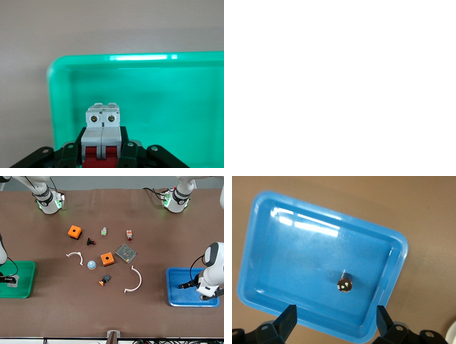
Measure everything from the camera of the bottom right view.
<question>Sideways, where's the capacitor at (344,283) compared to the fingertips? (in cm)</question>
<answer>right: 1.0 cm</answer>
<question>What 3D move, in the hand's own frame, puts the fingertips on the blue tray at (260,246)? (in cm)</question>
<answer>left: 18.5 cm, then up: 8.4 cm, then forward: 15.2 cm</answer>
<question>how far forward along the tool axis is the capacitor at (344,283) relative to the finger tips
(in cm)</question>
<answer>10.3 cm</answer>
